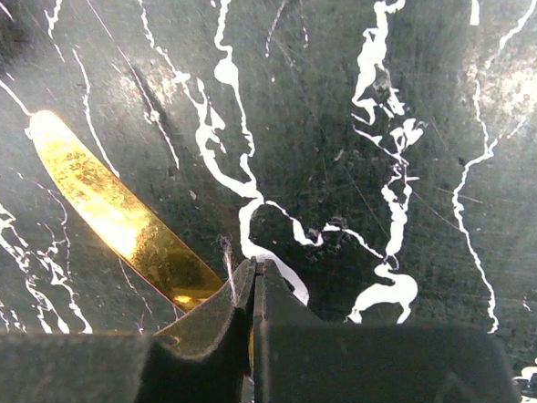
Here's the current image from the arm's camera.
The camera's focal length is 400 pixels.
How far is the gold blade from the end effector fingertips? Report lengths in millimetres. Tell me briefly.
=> The gold blade is located 54 mm from the end effector's fingertips.
